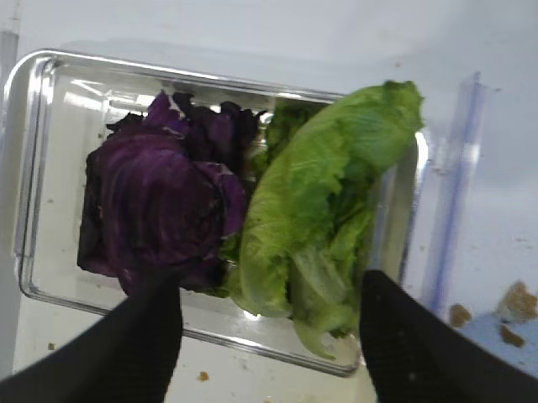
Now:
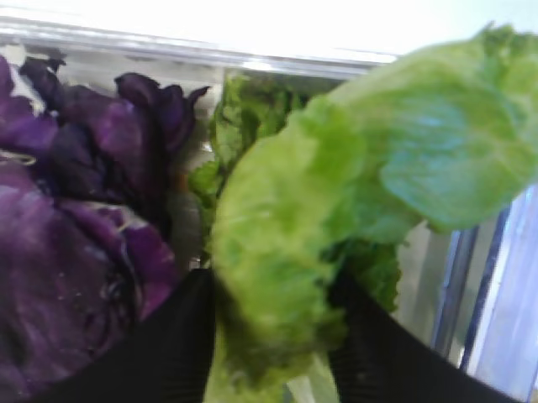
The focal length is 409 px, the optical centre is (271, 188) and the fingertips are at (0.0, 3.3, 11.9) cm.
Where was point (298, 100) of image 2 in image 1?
[310, 115]
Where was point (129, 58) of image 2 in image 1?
[226, 93]
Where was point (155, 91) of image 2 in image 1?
[239, 111]
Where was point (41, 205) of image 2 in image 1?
[183, 160]
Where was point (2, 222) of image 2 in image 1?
[163, 167]
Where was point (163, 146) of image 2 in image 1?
[240, 140]
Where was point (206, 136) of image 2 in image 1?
[262, 137]
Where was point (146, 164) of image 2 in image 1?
[232, 148]
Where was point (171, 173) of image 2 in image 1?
[242, 157]
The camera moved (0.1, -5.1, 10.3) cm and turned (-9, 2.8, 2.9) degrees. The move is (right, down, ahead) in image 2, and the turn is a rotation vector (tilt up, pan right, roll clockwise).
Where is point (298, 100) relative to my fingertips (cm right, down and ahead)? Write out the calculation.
Same point in image 1: (310, 115)
Lens distortion: small
Without the rotation = (310, 115) rotated by (9, -2.8, -2.9) degrees = (286, 45)
Parallax in y = 45 - 100 = -55 px
Pixels from centre = 45 - 188 = -143 px
Depth = (focal length × move down - pixels from centre × move ahead) / parallax = (409 × (-5.1) - (-143) × 10.3) / (-55) = (-2085.9 - (-1472.9)) / (-55) = -613 / (-55) = 11.1 cm
Right of the camera = (x - centre x) × depth / focal length = (298 - 271) × 11.1 / 409 = 0.7 cm
Down from the camera = (y - centre y) × depth / focal length = (100 - 188) × 11.1 / 409 = -2.4 cm
From the fingertips = (right, down, depth) - fingertips = (0.7, -2.4, 11.1) - (0.0, 3.3, 11.9) = (0.7, -5.7, -0.8) cm
If I closed now, would that point be between the fingertips? no
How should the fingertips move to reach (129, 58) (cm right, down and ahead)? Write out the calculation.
Same point in image 1: (226, 93)
Lens distortion: small
Without the rotation = (226, 93) rotated by (9, -2.8, -2.9) degrees = (196, 24)
Parallax in x = 196 - 129 = 67 px
Pixels from centre = 196 - 271 = -75 px
Depth = (focal length × move right - pixels from centre × move ahead) / parallax = (409 × 0.1 - (-75) × 10.3) / 67 = (40.9 - (-772.5)) / 67 = 813.4 / 67 = 12.1 cm
Right of the camera = (x - centre x) × depth / focal length = (129 - 271) × 12.1 / 409 = -4.2 cm
Down from the camera = (y - centre y) × depth / focal length = (58 - 188) × 12.1 / 409 = -3.8 cm
From the fingertips = (right, down, depth) - fingertips = (-4.2, -3.8, 12.1) - (0.0, 3.3, 11.9) = (-4.2, -7.1, 0.2) cm
If I closed now, would that point be between the fingertips? no
